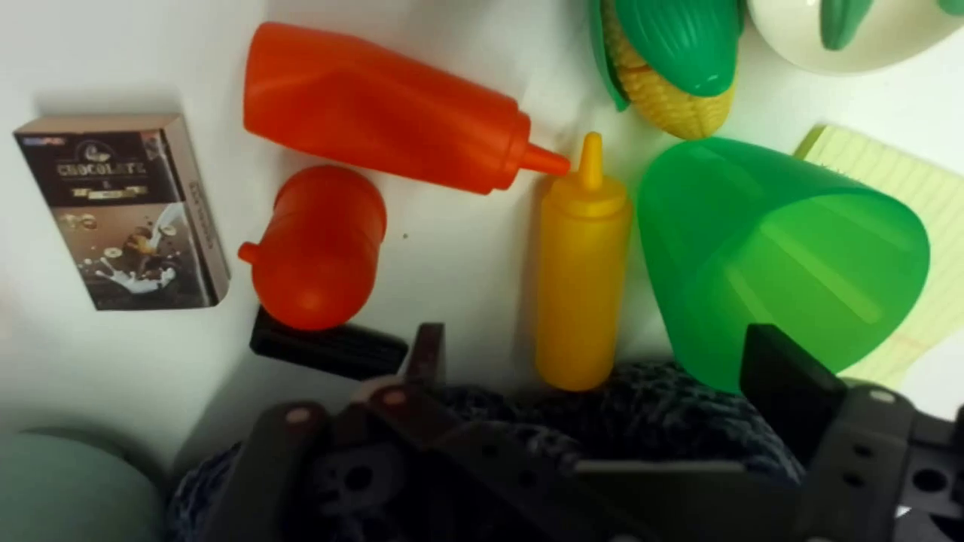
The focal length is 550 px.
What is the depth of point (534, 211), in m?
0.24
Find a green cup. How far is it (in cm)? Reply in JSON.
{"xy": [783, 272], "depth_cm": 20.6}
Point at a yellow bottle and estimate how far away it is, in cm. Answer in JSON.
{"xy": [580, 293], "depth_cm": 22.5}
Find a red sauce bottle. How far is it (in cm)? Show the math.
Position in the image: (384, 113)
Edge pixels: (245, 72), (559, 155)
Size in pixels = √((559 - 245)² + (155 - 72)²) = 325 px
Physical size ≈ 10.5 cm
Distance from the camera = focal length × physical size / size in pixels = 550 × 10.5 / 325 = 17.8 cm
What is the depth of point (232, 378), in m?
0.27
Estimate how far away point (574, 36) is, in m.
0.20
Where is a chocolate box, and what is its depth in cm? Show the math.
Position in the image: (124, 219)
Edge pixels: (95, 112), (154, 310)
Size in pixels = √((154 - 95)² + (310 - 112)²) = 207 px
Physical size ≈ 7.8 cm
Distance from the camera = focal length × physical size / size in pixels = 550 × 7.8 / 207 = 20.7 cm
